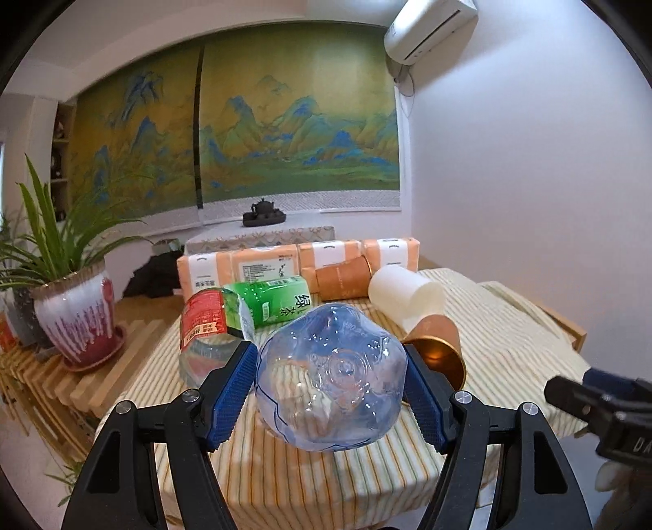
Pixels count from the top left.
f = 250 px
Query: What's the distance to point column 329, row 134 from the camera position (metres)? Format: JSON
Result: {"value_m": 1.60}
Query: Quick one: depth of point column 211, row 115 (metres)? Format: JSON
Result: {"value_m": 1.42}
Query: Could you estimate how far point column 205, row 276 is from the camera (metres)? Format: JSON
Result: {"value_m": 0.41}
Query: Tell me how far into the scene point column 234, row 107 sits, measured from the camera. Answer in metres. Format: JSON
Result: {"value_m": 1.43}
Query: Please report the distance between the lens and point column 130, row 297. Answer in metres. Format: JSON
Result: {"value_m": 1.27}
